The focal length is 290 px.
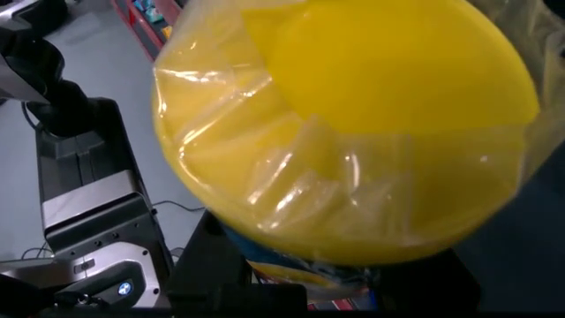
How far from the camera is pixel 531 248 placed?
0.235 m

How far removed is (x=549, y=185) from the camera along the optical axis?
0.855 feet

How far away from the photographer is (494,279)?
0.230m

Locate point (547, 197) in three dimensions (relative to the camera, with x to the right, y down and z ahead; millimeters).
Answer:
(234, 33, 254)

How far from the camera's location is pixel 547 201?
0.829 ft

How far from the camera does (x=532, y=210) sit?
250 mm

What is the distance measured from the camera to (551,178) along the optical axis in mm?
264

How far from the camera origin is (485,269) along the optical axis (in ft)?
0.768

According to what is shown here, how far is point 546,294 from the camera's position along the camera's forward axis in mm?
218

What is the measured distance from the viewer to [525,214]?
250 mm
